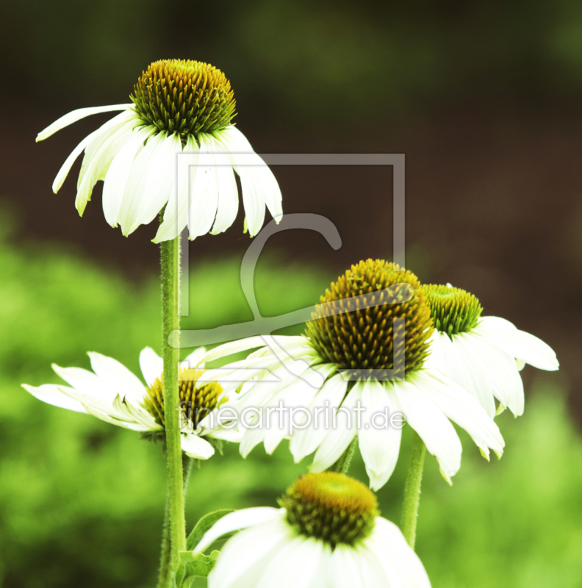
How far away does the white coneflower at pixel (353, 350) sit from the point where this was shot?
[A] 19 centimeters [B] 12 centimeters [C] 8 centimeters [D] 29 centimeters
D
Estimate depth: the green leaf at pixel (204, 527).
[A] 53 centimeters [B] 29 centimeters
B
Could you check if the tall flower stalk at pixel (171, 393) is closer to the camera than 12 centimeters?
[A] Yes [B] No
B
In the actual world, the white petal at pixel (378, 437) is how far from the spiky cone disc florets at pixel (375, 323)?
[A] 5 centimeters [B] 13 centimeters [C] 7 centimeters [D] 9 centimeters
A
